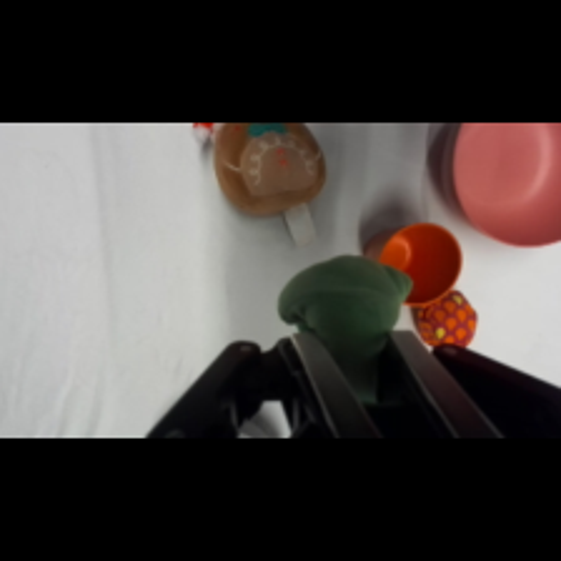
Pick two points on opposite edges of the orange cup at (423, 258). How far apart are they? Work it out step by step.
Physical span ≈ 8.4 cm
Opposite edges: (404, 228), (445, 294)
Span in pixels = √((445 - 404)² + (294 - 228)²) = 78 px
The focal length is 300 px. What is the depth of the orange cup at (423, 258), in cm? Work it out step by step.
Distance from the camera = focal length · physical span / span in pixels = 300 · 8.4 / 78 = 32.3 cm
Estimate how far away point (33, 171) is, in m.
0.329
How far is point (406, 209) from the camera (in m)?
0.349
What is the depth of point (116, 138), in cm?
32.5
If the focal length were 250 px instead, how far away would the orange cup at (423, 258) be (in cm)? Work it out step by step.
Distance from the camera = focal length · physical span / span in pixels = 250 · 8.4 / 78 = 26.9 cm
